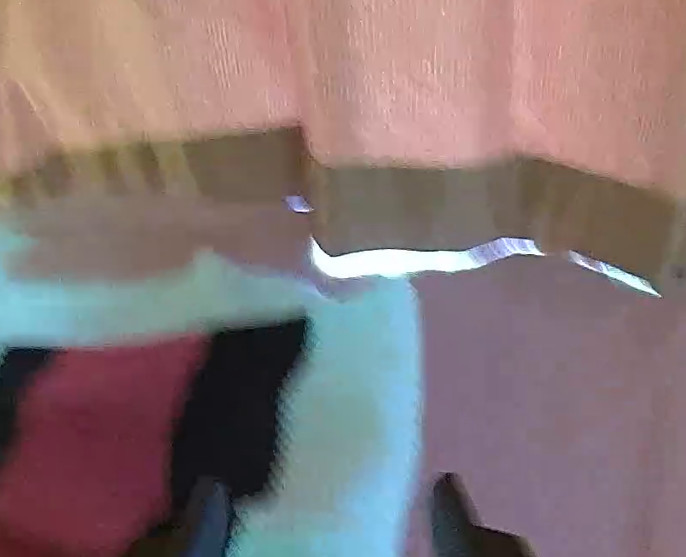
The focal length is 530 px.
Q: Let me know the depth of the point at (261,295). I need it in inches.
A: 12.6 in.
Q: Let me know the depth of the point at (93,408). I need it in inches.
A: 9.7 in.
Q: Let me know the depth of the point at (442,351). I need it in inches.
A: 11.6 in.
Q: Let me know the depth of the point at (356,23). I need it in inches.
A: 10.6 in.
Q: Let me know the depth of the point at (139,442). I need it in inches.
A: 9.0 in.
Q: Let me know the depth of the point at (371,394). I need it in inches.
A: 9.4 in.
